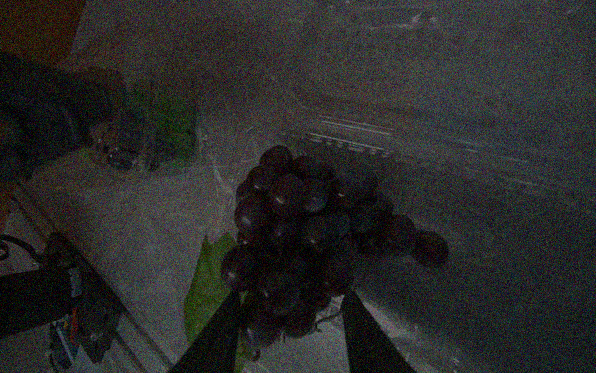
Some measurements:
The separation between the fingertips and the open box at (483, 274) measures 4.6 in.
